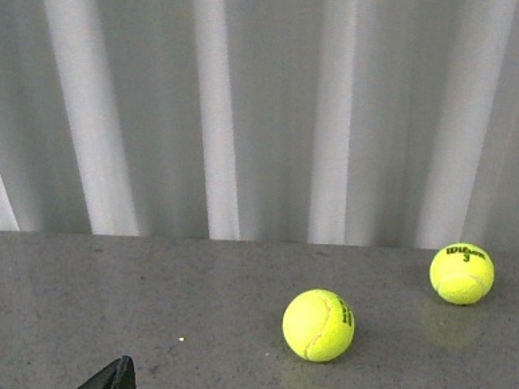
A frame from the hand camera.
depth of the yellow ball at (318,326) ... 48 centimetres
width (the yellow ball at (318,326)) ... 7 centimetres
